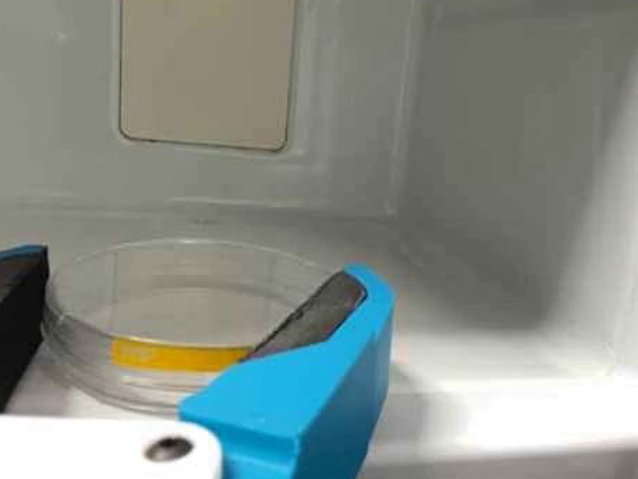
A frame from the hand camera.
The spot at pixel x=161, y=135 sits 0.34 m from the camera.
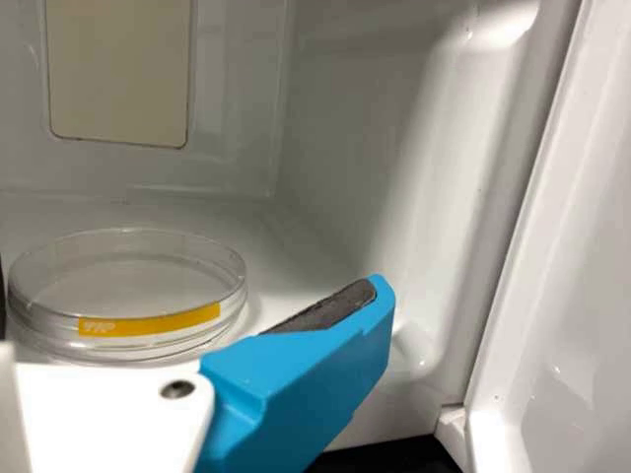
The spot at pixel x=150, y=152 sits 0.36 m from the camera.
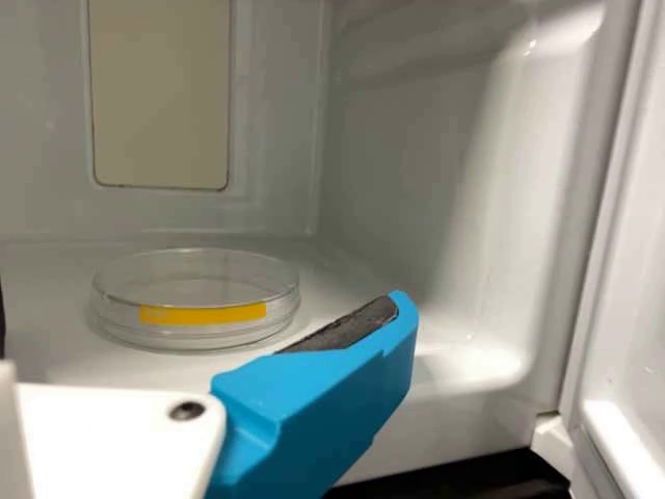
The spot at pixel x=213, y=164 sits 0.36 m from the camera.
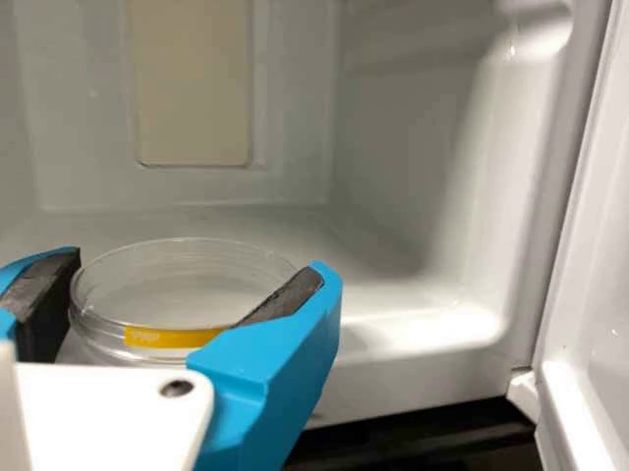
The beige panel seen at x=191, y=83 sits 0.38 m from the camera.
